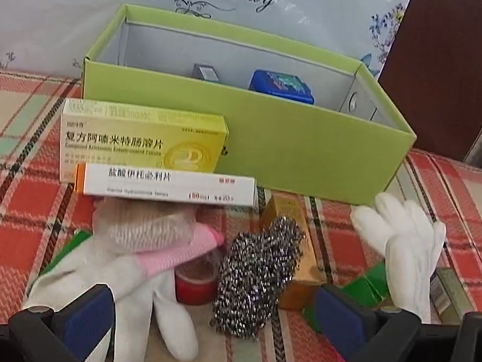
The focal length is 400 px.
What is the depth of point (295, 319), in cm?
26.2
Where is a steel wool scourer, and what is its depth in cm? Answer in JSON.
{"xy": [257, 275], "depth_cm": 22.6}
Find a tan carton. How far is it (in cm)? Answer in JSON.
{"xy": [307, 269], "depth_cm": 25.8}
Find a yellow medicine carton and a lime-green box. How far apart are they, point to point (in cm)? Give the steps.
Yellow medicine carton: at (141, 143), depth ≈ 28.6 cm
Lime-green box: at (273, 151), depth ≈ 32.7 cm
Offset across the image ≈ 10.2 cm
Depth offset = 32.7 - 28.6 = 4.1 cm
Straight-line distance = sqrt(offset across the image^2 + depth offset^2) = sqrt(10.2^2 + 4.1^2) = 11.0 cm
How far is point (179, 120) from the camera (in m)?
0.284
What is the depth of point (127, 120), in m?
0.271
